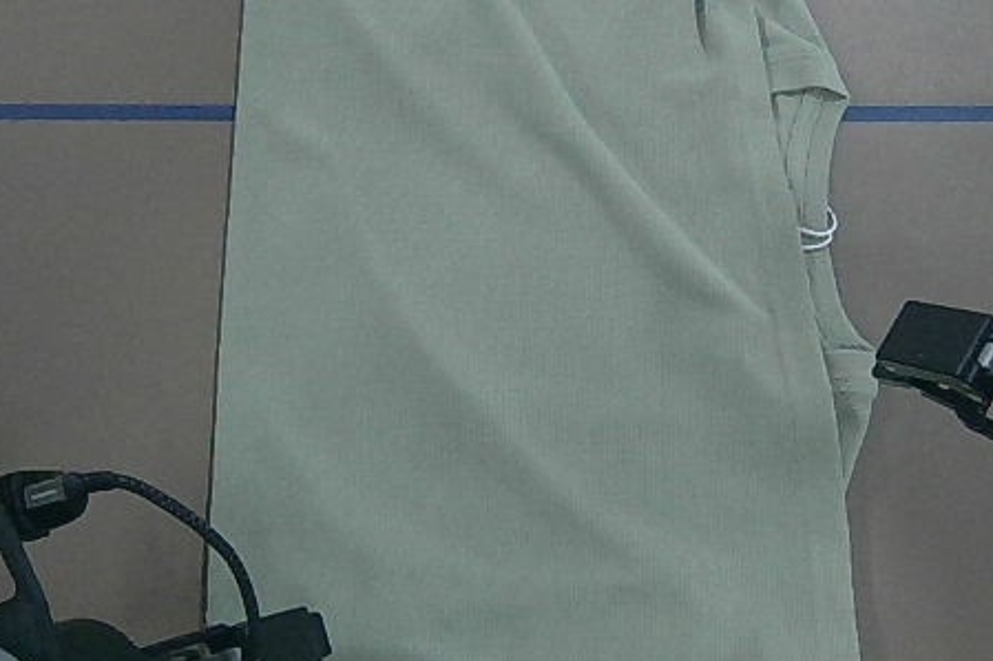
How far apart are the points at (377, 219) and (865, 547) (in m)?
0.318
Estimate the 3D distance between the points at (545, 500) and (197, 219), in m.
0.259
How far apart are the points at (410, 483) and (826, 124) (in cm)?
31.4
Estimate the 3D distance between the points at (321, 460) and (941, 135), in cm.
39.6
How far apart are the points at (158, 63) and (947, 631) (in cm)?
54.5
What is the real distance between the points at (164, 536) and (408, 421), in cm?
13.9
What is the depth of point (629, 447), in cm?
82.1
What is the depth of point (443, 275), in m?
0.851
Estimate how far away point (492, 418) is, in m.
0.812
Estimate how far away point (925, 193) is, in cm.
88.6
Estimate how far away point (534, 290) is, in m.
0.851
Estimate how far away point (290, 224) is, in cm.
85.8
